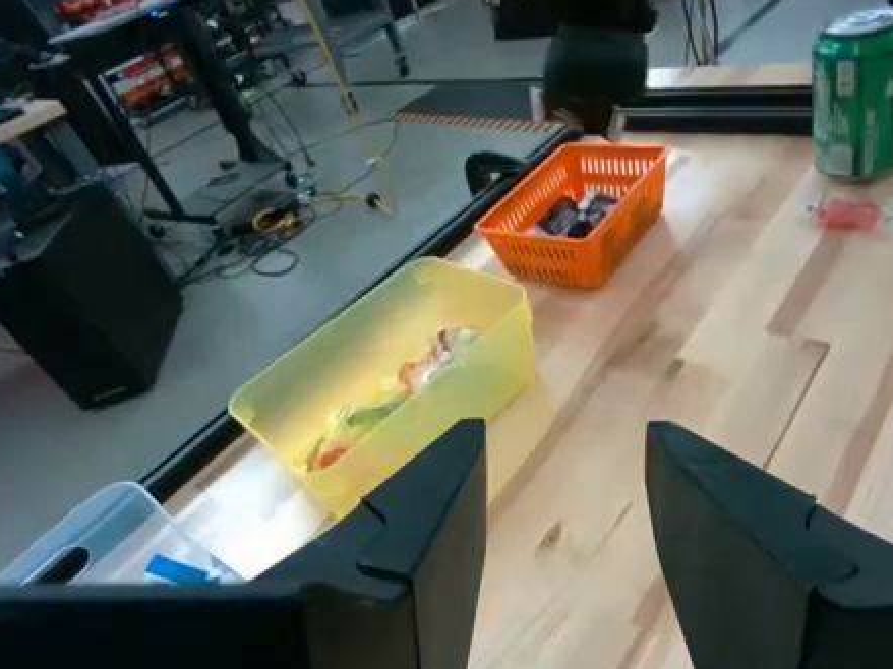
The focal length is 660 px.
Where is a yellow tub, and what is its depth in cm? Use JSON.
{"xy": [436, 295], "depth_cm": 51.6}
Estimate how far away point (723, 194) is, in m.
0.589
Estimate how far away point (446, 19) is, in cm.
543.0
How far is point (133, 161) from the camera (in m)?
3.311
